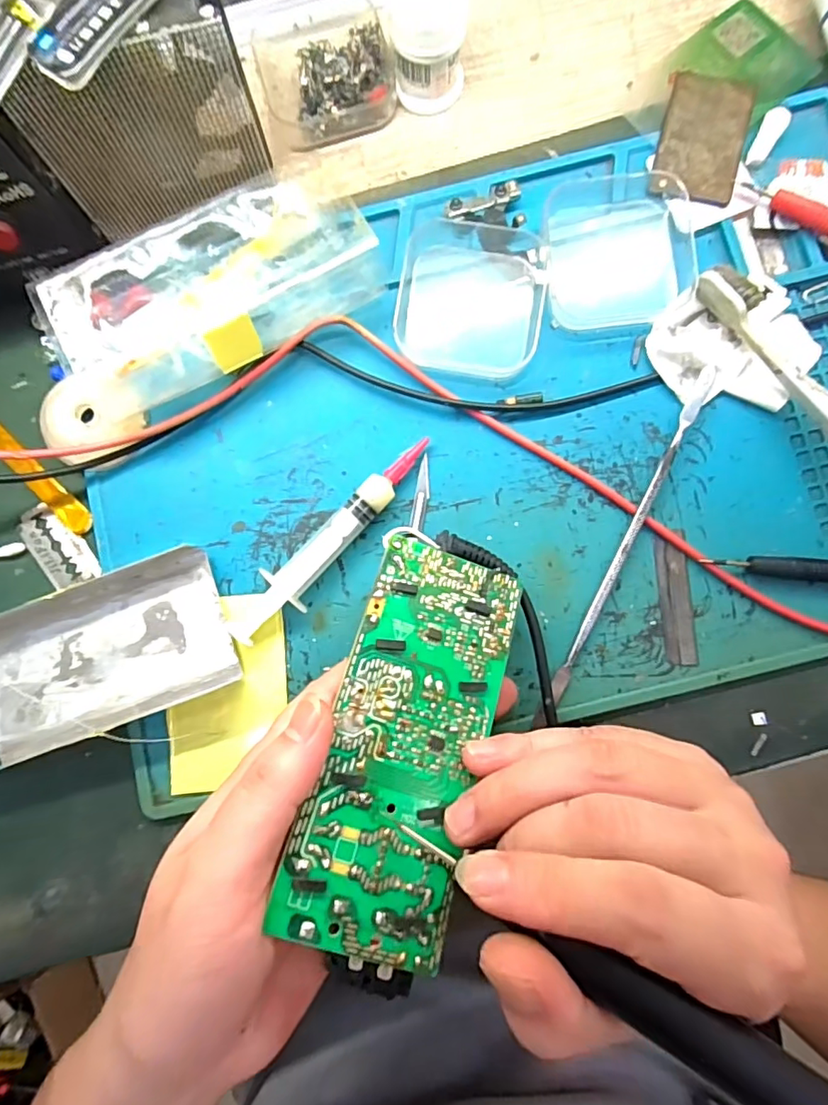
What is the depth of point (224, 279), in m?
0.210
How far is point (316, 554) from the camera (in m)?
0.224
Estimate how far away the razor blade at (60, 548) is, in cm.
24.4
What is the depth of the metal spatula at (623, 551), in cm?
22.9
